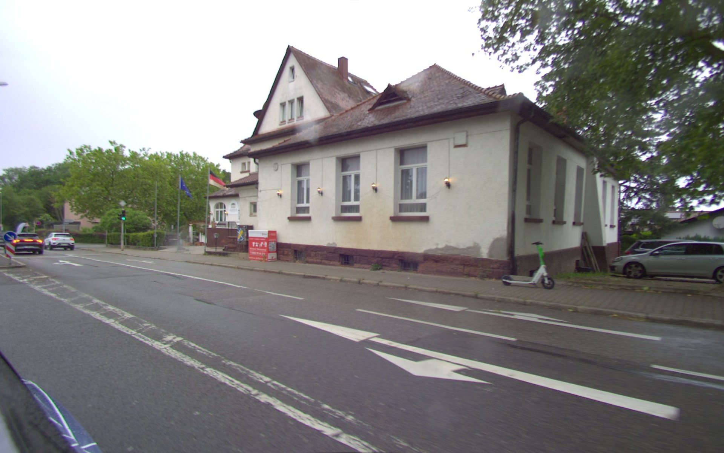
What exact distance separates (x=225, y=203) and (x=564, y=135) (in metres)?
26.9

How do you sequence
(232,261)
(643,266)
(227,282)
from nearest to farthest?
1. (227,282)
2. (643,266)
3. (232,261)

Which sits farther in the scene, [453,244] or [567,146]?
[567,146]

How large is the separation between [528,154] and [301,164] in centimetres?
1002

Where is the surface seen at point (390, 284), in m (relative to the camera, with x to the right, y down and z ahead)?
(0.97, 1.61, 10.56)

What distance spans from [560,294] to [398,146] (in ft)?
23.7

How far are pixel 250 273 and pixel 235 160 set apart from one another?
77.3 feet

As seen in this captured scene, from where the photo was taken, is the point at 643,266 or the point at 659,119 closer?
the point at 659,119

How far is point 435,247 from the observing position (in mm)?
12415

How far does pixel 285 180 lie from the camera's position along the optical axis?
17920mm

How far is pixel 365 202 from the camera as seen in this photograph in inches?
569

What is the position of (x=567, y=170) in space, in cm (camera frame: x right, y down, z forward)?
(850, -213, 1512)

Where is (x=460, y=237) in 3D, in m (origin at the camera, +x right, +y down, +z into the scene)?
(3.27, 0.38, 11.82)

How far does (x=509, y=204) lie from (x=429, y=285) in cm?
338

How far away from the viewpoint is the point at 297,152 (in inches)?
678

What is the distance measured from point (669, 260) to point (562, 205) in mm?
3958

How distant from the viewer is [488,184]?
1122cm

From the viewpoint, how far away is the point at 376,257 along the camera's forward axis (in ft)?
46.3

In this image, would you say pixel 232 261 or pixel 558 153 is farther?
pixel 232 261

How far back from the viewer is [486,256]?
1123 cm

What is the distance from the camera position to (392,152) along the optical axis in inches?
535

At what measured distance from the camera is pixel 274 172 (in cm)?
1846

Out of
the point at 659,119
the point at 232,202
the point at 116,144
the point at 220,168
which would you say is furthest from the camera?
the point at 220,168
